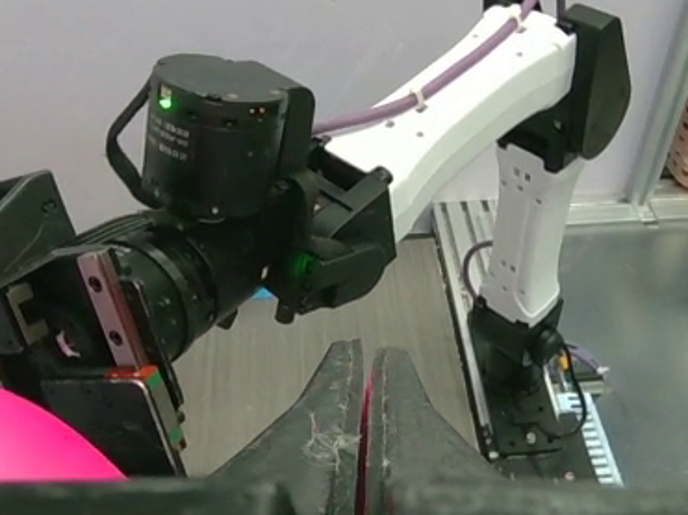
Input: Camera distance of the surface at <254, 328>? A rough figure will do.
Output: 878 mm.
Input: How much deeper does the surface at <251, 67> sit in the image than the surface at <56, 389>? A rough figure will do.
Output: 63 mm.
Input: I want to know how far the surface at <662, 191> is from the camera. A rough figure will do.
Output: 1038 mm.
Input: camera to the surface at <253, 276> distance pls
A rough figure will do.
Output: 342 mm.
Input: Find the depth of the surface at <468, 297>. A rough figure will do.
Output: 906 mm.
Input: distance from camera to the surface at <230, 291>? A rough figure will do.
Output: 325 mm.
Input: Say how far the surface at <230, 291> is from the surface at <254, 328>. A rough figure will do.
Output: 560 mm.
